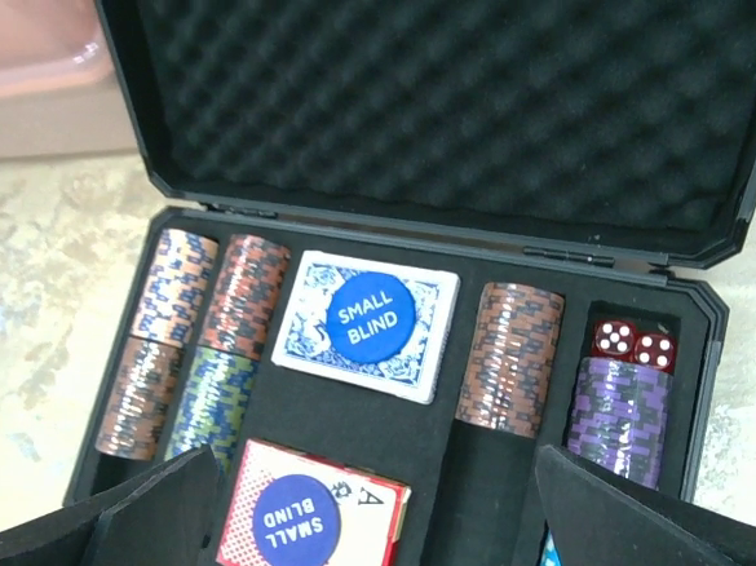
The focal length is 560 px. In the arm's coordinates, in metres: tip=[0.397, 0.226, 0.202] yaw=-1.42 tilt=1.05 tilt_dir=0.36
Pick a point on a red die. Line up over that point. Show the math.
Red die: pixel (654, 349)
Spot straight below the gripper: (480, 466)
Offset right in the image ≈ 0.085 m
Offset up in the image ≈ 0.050 m
Image right, in the arm's axes = (cos(yaw), sin(yaw)) = (cos(-1.42), sin(-1.42)) = (0.150, -0.989)
Image up, in the arm's axes = (-sin(yaw), cos(yaw)) = (0.989, 0.150)
Move = offset right × image right + offset up × image up = 0.085 × (0.150, -0.989) + 0.050 × (0.989, 0.150) = (0.062, -0.077) m
Goal = tip + move = (0.397, 0.226) + (0.062, -0.077) = (0.459, 0.149) m
Distance to move = √(0.062² + (-0.077)²) = 0.099 m
Lined up before the move (within 0.02 m)? 0.099 ≥ 0.02, so no
